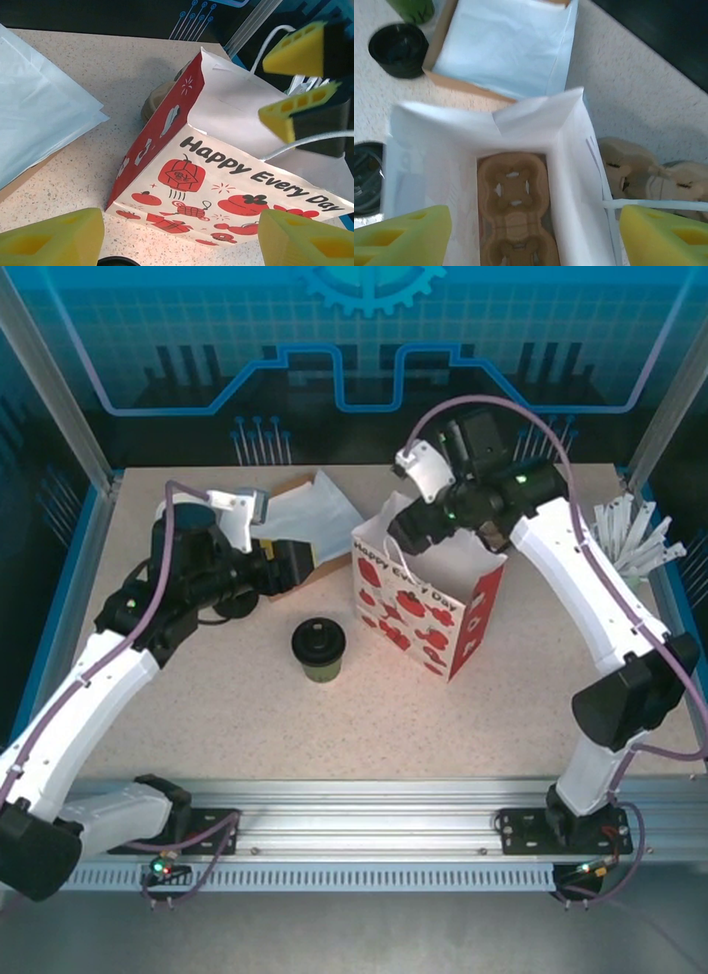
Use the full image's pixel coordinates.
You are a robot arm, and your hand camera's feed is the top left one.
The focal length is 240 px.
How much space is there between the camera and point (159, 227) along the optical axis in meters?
0.384

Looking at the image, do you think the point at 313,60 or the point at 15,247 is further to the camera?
the point at 313,60

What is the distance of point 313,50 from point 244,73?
0.070 metres

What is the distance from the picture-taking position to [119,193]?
324mm

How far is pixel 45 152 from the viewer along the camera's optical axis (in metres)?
0.322

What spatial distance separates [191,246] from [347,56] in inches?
13.90

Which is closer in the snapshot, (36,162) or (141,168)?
(141,168)

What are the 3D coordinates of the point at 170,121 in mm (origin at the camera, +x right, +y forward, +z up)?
(-6, 251, 12)

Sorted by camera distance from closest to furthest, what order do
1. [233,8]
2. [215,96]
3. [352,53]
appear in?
[352,53] < [215,96] < [233,8]

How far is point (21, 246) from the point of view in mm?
69

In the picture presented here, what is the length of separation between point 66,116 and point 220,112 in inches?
9.00

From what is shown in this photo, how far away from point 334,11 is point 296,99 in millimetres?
632

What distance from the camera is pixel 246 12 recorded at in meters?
0.771

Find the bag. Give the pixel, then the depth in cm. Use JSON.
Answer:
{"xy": [227, 169], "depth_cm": 22.2}

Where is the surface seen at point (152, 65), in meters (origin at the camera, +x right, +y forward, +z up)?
(-0.062, 0.620, 0.173)

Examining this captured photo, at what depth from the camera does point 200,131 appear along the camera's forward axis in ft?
0.615

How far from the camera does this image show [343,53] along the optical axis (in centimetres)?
22.7

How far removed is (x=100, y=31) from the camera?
1.912ft
